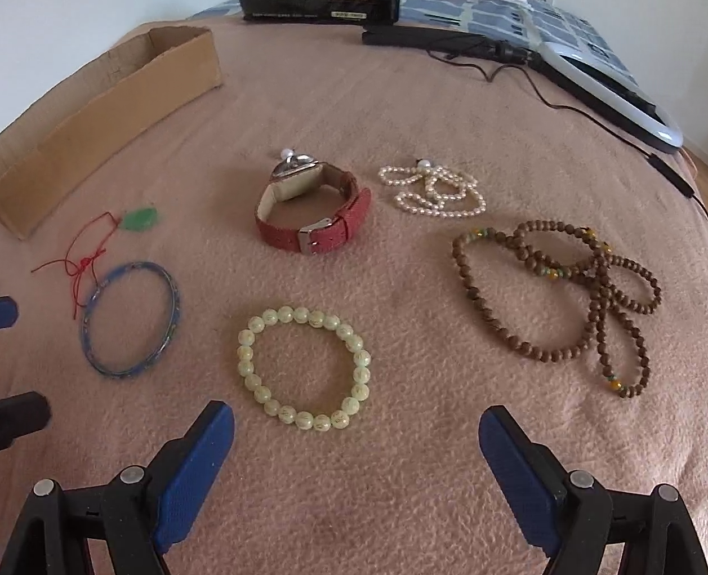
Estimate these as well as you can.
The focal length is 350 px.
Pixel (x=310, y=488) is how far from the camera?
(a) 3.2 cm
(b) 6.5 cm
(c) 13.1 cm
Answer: c
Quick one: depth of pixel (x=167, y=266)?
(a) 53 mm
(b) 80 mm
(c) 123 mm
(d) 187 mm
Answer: d
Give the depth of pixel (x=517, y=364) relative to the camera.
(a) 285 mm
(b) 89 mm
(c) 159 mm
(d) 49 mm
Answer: c
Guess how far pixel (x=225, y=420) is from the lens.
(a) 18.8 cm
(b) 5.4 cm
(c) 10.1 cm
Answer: c
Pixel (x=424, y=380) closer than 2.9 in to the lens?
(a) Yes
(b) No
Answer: b
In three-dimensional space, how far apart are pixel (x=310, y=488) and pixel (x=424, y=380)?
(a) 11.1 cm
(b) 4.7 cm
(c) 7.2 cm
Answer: c
